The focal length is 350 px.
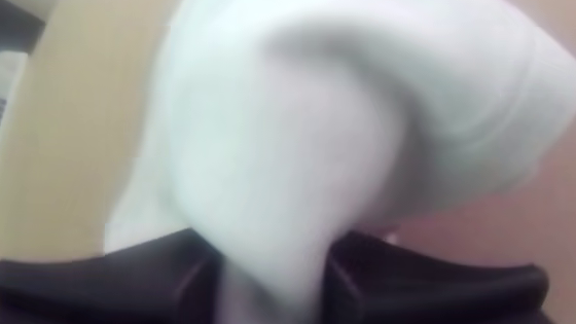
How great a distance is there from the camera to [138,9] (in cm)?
36.9

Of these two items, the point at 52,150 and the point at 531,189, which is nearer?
the point at 531,189

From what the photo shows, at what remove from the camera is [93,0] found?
0.441 metres

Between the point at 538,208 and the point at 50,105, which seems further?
the point at 50,105

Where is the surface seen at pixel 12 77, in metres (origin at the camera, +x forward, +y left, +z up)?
(0.733, 0.754, 0.214)

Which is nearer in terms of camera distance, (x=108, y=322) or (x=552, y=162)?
(x=108, y=322)

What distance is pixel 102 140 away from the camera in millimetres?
337

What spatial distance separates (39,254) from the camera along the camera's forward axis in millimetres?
354

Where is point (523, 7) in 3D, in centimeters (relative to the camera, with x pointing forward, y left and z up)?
(18.6, -16.4, 10.1)

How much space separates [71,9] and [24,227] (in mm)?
364

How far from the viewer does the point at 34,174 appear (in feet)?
1.305

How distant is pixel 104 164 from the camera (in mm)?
326

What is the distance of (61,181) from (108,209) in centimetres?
11.2

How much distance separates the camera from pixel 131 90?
0.334 metres

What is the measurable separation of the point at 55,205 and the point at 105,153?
11.5 cm

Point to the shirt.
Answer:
[291, 131]

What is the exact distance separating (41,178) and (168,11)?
0.906 ft

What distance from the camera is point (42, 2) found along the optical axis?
979mm
